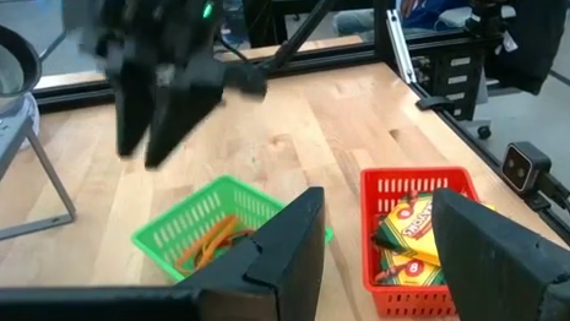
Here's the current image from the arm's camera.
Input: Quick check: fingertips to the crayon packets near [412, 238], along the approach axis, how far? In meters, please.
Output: 0.209 meters.
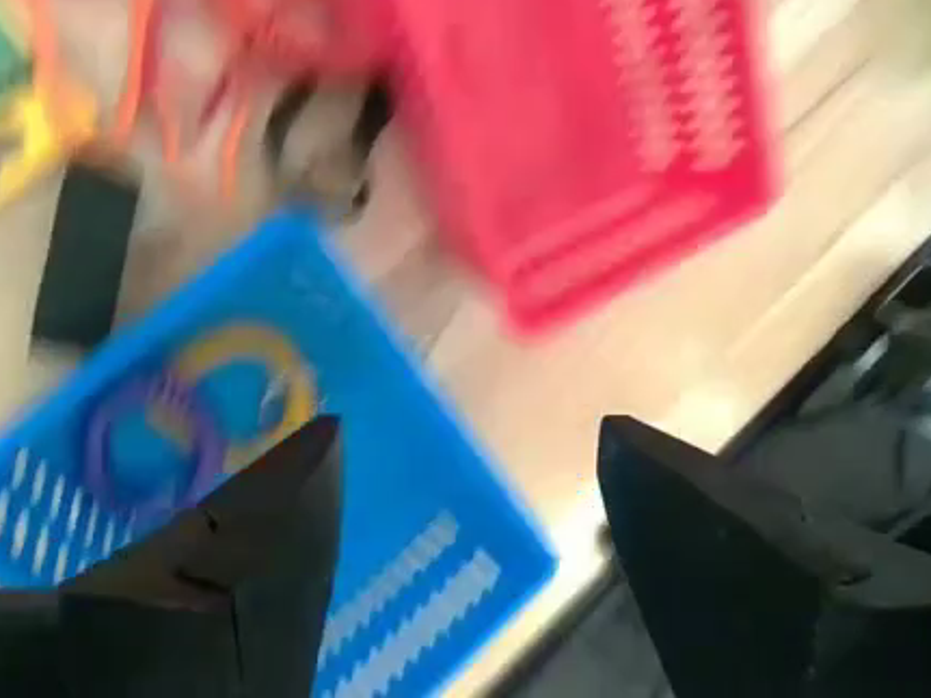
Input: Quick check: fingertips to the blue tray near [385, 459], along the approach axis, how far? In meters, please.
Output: 0.133 meters.
